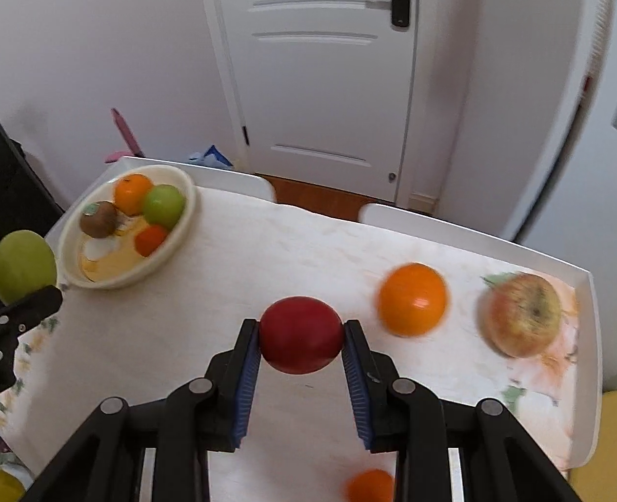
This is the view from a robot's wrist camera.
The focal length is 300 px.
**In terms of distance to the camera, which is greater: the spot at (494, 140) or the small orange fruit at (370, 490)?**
spot at (494, 140)

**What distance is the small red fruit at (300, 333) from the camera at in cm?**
10.5

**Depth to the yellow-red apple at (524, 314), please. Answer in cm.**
18.3

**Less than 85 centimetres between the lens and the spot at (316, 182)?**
nope

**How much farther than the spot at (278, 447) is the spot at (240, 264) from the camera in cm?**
10.7

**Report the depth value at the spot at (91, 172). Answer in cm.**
72.6

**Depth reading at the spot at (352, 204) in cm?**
139.1

